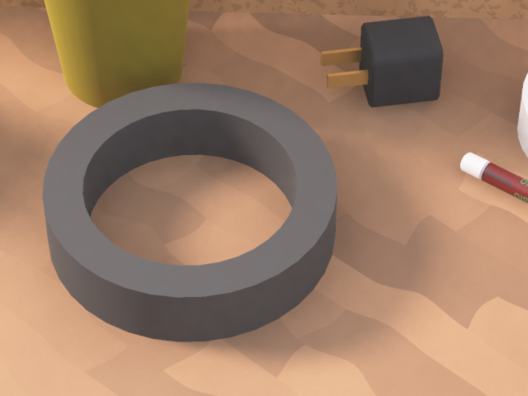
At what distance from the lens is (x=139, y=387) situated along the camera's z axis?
0.64 meters

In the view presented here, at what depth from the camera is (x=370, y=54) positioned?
711 mm

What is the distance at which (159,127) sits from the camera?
0.70m

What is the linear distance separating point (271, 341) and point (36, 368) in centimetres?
8.1

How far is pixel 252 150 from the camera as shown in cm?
70.1

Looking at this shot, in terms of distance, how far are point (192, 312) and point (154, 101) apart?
3.76 inches

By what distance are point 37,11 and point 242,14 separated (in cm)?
8.4

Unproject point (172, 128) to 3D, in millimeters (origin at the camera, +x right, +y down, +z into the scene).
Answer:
(-34, -26, 701)

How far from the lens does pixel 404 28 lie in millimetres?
719

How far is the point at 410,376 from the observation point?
2.102 ft

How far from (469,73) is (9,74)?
0.594ft

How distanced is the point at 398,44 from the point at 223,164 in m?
0.08

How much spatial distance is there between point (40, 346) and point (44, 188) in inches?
2.26

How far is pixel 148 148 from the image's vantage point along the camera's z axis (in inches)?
27.72

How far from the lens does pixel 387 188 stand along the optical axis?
70.0cm

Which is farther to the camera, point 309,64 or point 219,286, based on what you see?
point 309,64

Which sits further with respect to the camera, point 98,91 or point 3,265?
point 98,91

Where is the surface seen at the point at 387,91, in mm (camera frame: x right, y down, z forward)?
(47, -40, 721)

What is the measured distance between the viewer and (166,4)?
0.69 m

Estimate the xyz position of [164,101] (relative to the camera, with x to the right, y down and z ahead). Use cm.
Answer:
(-3.7, -3.6, 69.8)

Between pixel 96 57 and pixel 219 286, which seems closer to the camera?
pixel 219 286

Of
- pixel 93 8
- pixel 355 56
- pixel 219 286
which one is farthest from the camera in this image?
pixel 355 56

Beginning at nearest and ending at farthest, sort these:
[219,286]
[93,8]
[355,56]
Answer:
[219,286], [93,8], [355,56]
